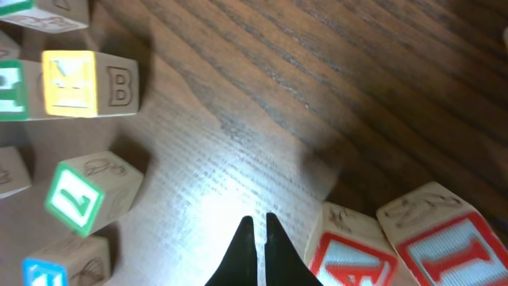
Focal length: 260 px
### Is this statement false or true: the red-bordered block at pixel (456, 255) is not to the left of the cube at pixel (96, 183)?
true

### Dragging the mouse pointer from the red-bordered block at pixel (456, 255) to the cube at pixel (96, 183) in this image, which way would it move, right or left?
left

